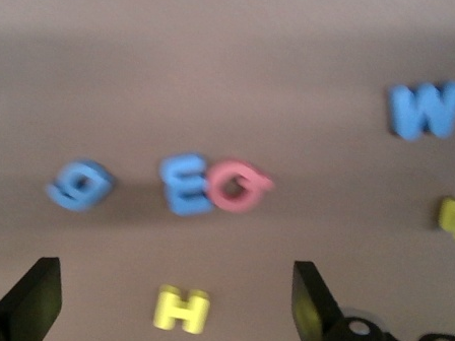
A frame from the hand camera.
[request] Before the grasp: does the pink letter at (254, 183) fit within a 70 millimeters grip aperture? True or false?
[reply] True
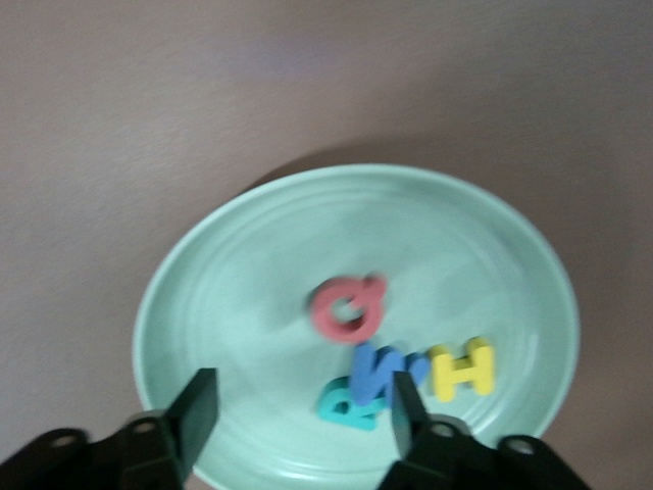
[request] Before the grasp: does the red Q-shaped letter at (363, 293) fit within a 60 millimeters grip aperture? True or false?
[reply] True
